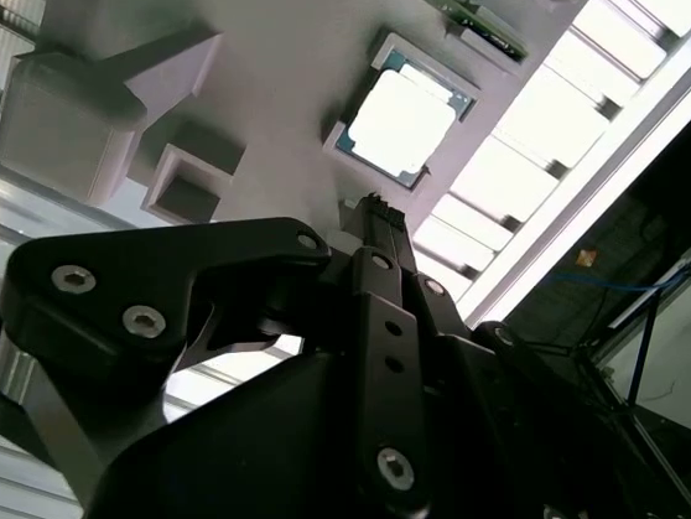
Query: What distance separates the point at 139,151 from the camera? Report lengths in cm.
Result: About 25.6 centimetres.
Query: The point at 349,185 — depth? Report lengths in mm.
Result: Somewhere near 271 millimetres.
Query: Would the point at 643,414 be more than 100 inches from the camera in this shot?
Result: No
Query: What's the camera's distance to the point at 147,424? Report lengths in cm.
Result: Estimated at 7.2 centimetres.
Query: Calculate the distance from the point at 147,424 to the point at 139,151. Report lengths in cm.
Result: Around 21.7 centimetres, point to point.
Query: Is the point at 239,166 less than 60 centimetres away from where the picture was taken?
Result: Yes
